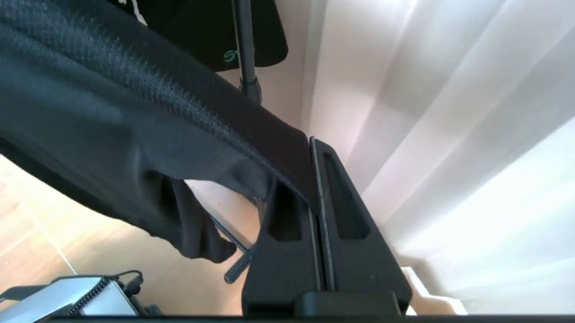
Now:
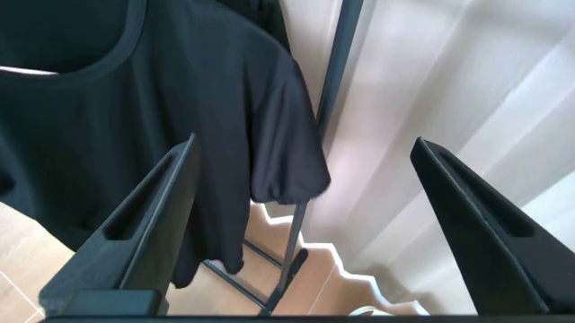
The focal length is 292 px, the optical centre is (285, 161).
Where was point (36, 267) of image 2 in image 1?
[40, 189]
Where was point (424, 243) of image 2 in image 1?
[417, 203]
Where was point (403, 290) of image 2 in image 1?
[394, 254]
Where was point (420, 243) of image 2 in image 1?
[412, 202]
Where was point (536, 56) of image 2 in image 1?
out of view
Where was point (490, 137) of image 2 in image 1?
[498, 62]
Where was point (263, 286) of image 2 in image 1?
[249, 232]
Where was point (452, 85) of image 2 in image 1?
out of view
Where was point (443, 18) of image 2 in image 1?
out of view
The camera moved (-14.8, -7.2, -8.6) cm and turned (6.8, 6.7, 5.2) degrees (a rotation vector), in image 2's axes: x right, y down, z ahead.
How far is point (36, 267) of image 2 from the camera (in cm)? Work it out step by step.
In image 1: (40, 189)
Lens distortion: small
Corrected for the turn = (40, 189) rotated by (-6.8, -6.7, -5.2) degrees = (-26, 257)
Disparity in x = -26 − 36 = -62 px
Pixels from centre = -26 − 285 = -311 px
Depth = (focal length × move right − pixels from centre × move ahead) / disparity = (292 × (-14.8) − (-311) × (-8.6)) / (-62) = (-4321.6 − 2674.6) / (-62) = -6996.2 / (-62) = 112.8 cm
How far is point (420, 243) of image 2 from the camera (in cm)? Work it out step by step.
In image 1: (412, 202)
Lens distortion: small
Corrected for the turn = (412, 202) rotated by (-6.8, -6.7, -5.2) degrees = (380, 225)
Disparity in x = 380 − 420 = -40 px
Pixels from centre = 380 − 285 = 95 px
Depth = (focal length × move right − pixels from centre × move ahead) / disparity = (292 × (-14.8) − 95 × (-8.6)) / (-40) = (-4321.6 − (-817)) / (-40) = -3504.6 / (-40) = 87.6 cm
